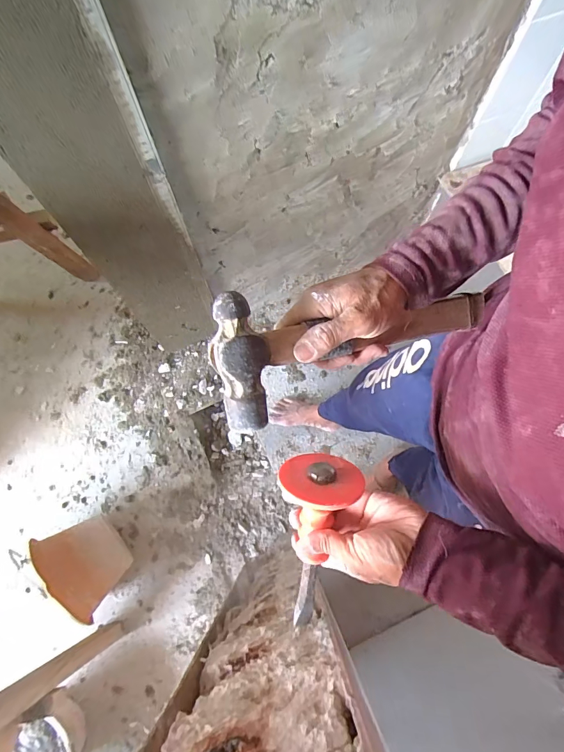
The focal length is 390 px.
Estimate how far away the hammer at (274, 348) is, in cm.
35.9
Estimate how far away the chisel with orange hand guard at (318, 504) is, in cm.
38.5
